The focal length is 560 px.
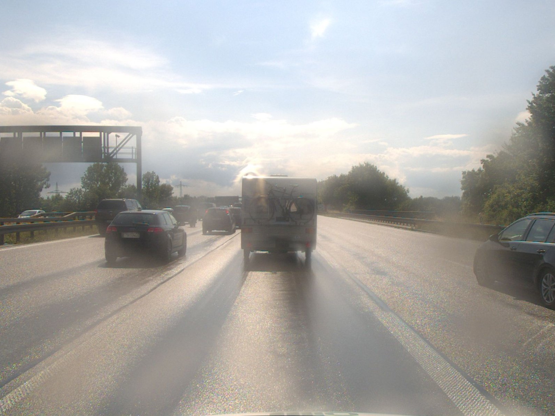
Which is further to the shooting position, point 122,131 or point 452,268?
point 122,131

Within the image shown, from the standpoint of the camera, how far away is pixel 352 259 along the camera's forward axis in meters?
16.8

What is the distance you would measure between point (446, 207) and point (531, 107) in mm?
6914

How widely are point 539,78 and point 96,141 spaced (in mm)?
35132

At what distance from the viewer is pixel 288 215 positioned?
15318 mm

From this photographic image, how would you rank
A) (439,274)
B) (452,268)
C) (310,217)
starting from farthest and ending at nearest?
(310,217) > (452,268) > (439,274)

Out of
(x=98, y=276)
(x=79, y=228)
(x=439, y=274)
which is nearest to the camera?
(x=98, y=276)

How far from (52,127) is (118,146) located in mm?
5910

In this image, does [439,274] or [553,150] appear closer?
[439,274]

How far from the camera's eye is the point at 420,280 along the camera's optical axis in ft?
38.7

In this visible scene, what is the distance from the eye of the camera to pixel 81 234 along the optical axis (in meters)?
29.0

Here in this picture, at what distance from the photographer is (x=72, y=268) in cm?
1371

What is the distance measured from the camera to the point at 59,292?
10.1 metres

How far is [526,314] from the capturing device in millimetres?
8093

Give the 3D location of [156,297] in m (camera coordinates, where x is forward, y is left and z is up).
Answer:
(9.40, 2.02, -1.44)

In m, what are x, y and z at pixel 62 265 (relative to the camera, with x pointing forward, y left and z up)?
(14.53, 5.54, -1.41)

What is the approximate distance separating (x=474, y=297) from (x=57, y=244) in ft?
58.3

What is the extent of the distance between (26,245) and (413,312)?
1819cm

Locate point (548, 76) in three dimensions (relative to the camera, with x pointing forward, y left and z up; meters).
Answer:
(30.76, -14.97, 6.95)

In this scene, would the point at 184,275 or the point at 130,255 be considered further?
the point at 130,255

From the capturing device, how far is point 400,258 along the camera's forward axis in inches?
675

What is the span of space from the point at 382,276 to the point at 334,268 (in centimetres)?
165

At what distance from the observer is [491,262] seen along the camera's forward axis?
1095cm
